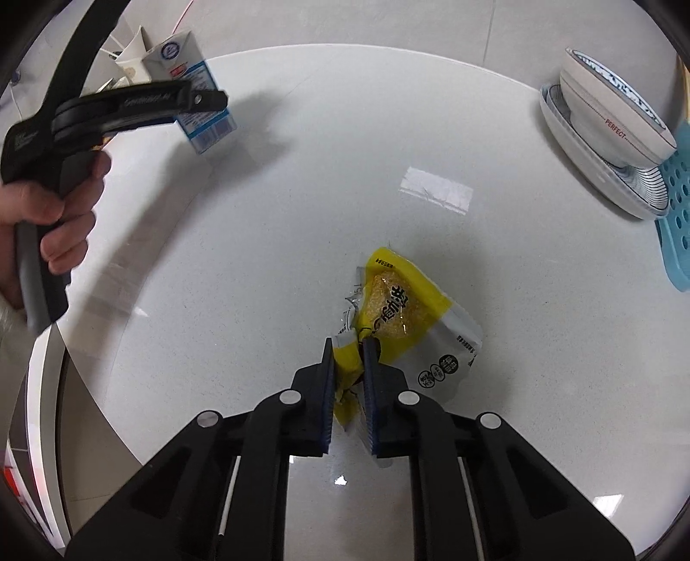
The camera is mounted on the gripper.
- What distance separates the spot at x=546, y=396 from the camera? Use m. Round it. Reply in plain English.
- It's 0.12 m away.
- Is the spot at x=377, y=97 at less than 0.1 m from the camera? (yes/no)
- no
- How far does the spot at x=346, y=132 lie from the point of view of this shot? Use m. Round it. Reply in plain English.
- It's roughly 0.20 m from the lens.
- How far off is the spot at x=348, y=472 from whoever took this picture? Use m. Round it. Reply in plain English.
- That's 0.12 m.
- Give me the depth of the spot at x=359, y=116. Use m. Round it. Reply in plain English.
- 0.21 m from the camera.
